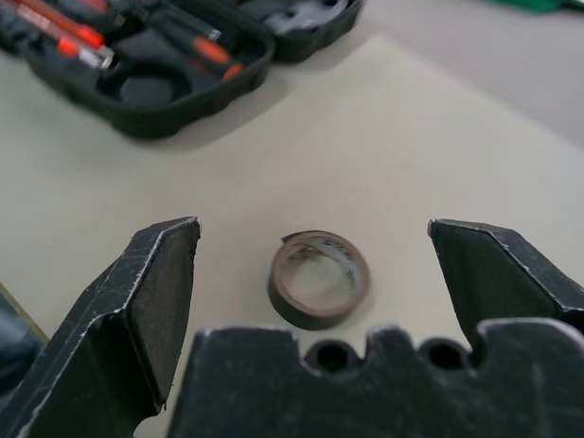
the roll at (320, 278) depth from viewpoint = 0.198 meters
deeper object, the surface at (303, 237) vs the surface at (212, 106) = the surface at (212, 106)
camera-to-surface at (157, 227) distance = 0.082 meters
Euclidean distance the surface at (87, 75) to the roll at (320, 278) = 0.201 meters
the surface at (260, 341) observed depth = 0.053 meters
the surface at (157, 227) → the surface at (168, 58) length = 0.222 meters
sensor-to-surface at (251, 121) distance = 0.268 meters
